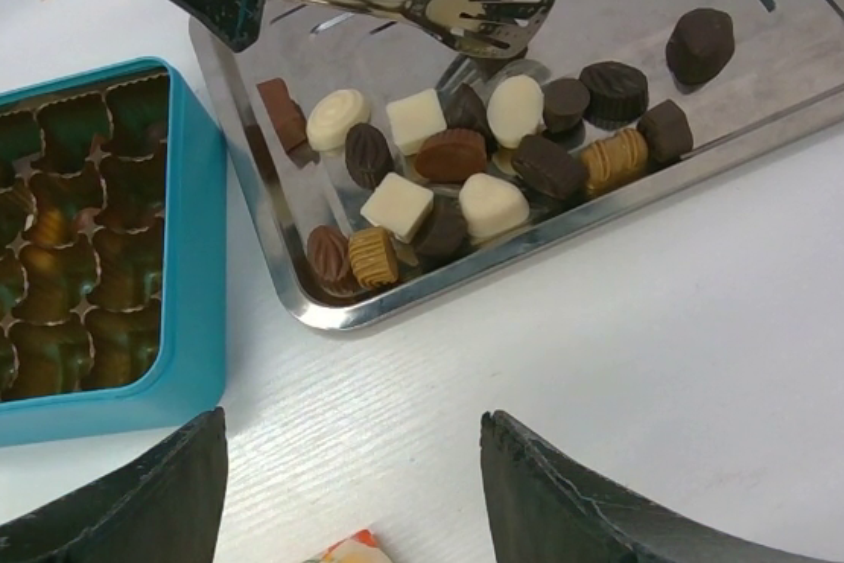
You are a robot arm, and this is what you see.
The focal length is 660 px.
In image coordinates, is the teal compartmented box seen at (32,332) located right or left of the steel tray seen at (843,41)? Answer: Left
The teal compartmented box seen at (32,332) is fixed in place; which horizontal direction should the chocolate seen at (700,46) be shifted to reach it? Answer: Left
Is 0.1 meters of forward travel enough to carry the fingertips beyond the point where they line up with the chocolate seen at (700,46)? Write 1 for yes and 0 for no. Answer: 0
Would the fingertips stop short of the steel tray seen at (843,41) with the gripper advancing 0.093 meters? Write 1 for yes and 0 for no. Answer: 1
